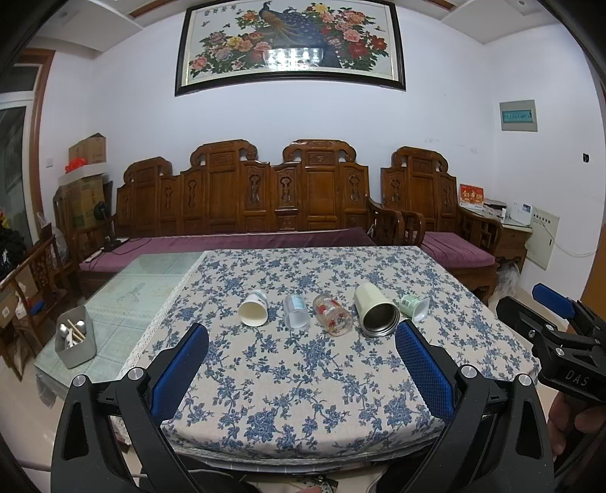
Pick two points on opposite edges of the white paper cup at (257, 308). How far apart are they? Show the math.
Real span: about 7.2 cm
Opposite edges: (238, 308), (268, 308)
Apparent span = 268 - 238 = 30 px
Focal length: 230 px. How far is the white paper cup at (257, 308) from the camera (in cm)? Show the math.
Depth = focal length * real span / apparent span = 230 * 7.2 / 30 = 55.2 cm
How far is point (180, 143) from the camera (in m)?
1.488
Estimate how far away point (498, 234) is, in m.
1.132
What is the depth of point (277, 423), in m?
0.307
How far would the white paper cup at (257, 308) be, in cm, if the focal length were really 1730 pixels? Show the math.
Depth = focal length * real span / apparent span = 1730 * 7.2 / 30 = 415.2 cm
